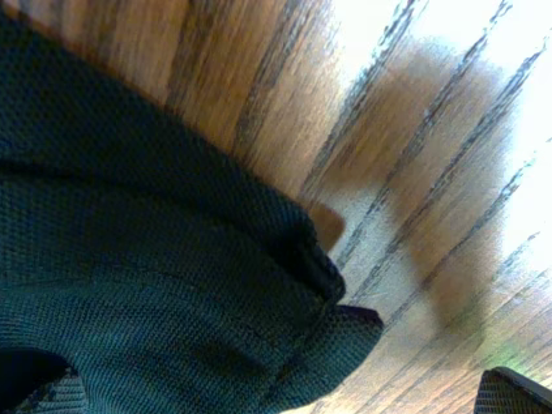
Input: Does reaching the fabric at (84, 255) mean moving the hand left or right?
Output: It's left for the fabric at (84, 255).
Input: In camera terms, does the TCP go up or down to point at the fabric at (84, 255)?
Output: Nudge it up.
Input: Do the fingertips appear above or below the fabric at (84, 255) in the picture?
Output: The fingertips appear below the fabric at (84, 255) in the picture.
